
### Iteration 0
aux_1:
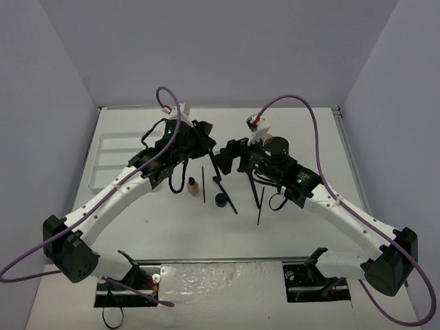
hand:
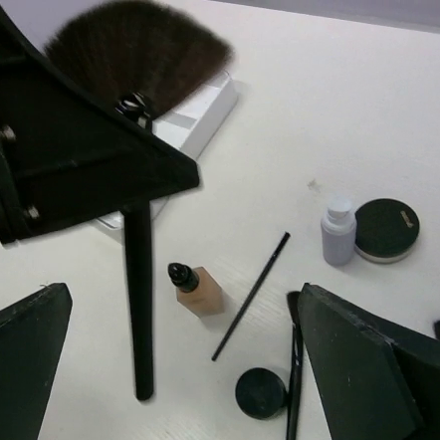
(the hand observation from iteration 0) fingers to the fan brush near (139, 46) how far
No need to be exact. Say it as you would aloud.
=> ninety-eight millimetres

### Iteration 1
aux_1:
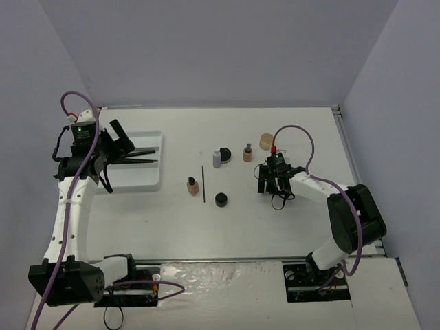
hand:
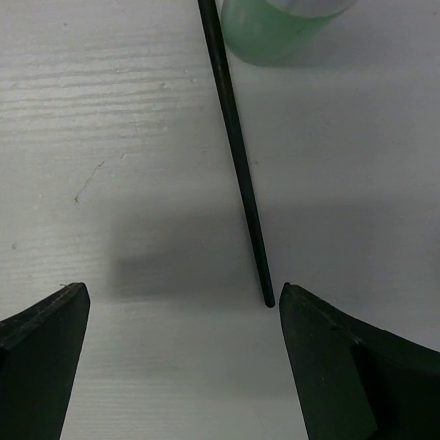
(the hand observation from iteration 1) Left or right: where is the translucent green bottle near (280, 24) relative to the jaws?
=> right
